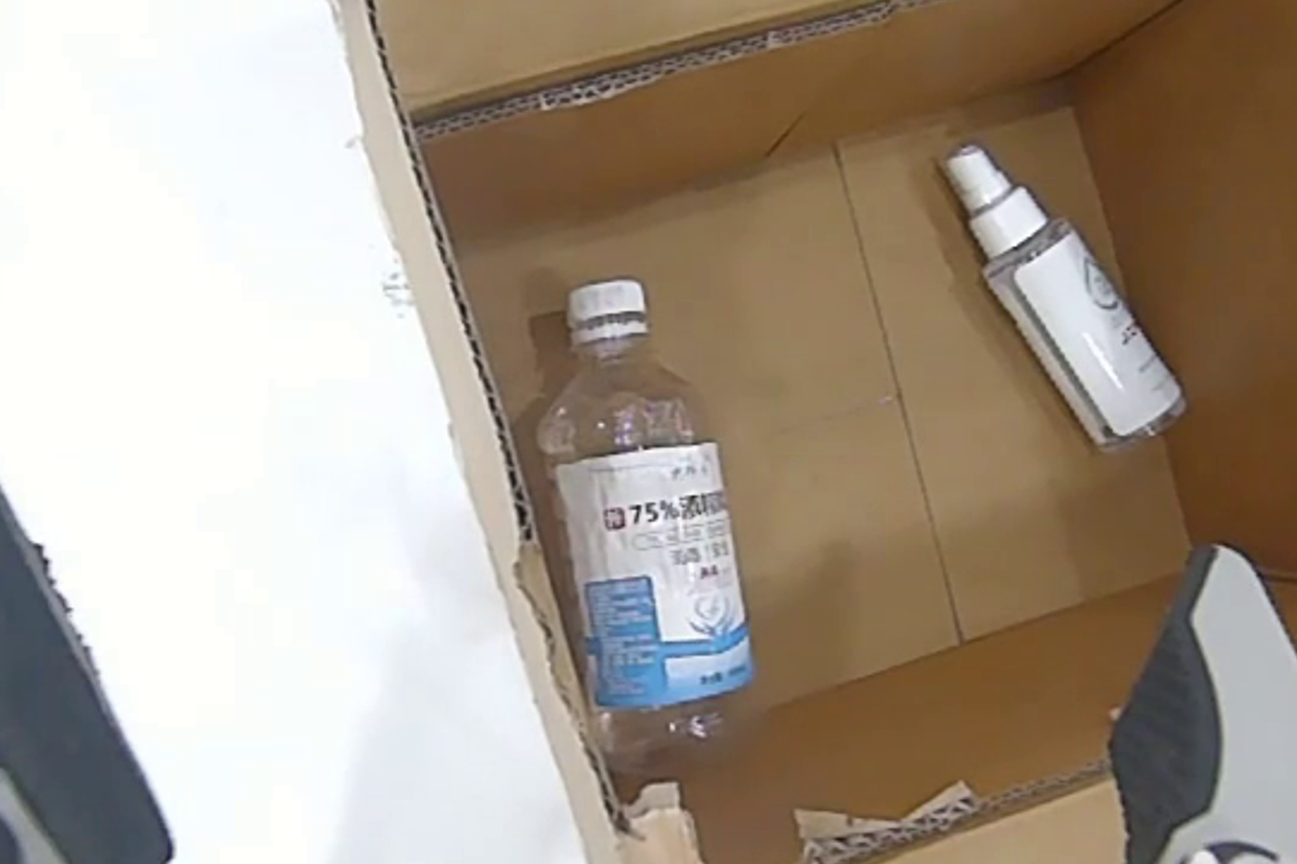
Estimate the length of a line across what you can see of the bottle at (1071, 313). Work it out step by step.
Actual span ≈ 13.9 cm
Opposite edges: (961, 146), (1149, 432)
Span in pixels = √((1149 − 961)² + (432 − 146)²) = 342 px
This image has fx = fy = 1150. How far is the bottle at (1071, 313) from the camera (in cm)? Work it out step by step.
Depth = focal length × actual span ÷ span in pixels = 1150 × 13.9 ÷ 342 = 46.7 cm
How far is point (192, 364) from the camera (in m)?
0.452
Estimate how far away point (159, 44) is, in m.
0.445
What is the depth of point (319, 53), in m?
0.454
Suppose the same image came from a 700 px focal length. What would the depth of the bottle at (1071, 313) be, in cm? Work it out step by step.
Depth = focal length × actual span ÷ span in pixels = 700 × 13.9 ÷ 342 = 28.5 cm
